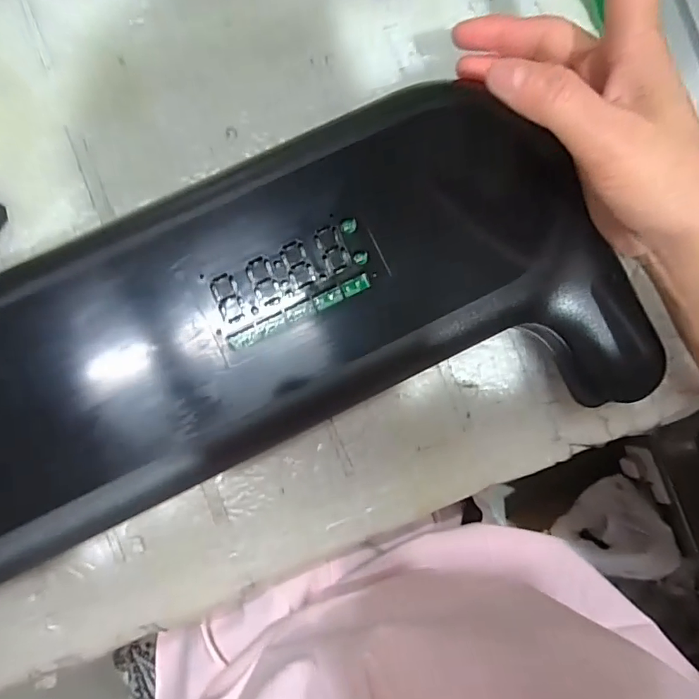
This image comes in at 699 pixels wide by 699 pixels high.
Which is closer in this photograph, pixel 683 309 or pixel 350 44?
pixel 683 309

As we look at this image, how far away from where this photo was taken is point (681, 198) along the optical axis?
207 millimetres

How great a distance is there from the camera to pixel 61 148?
0.923 feet

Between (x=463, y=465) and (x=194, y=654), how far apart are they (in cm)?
22.6

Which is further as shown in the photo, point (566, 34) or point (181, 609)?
point (181, 609)

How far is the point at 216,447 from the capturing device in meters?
0.23

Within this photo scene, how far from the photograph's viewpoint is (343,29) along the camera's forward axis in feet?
1.00

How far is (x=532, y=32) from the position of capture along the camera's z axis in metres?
0.25

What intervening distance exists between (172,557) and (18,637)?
9.8cm

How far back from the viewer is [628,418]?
313mm

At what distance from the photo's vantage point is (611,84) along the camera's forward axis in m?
0.21

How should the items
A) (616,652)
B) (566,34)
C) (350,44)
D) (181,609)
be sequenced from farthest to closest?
(350,44) > (181,609) > (566,34) > (616,652)

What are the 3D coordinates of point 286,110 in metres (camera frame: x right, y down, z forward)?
(-0.040, -0.147, 0.299)

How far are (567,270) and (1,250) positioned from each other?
1.044 feet

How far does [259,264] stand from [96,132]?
14.7cm

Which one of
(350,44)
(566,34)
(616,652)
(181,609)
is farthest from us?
(350,44)

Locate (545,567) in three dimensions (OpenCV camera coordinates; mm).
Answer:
(119, 134, 300)

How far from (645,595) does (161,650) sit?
3.511ft

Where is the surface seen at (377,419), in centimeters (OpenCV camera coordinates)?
(1.6, 4.3, 29.1)

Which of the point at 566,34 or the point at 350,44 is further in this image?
the point at 350,44

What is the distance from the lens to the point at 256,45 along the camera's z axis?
0.973 ft

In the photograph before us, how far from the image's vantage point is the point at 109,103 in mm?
287

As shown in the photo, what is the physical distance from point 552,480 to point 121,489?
106.6 centimetres
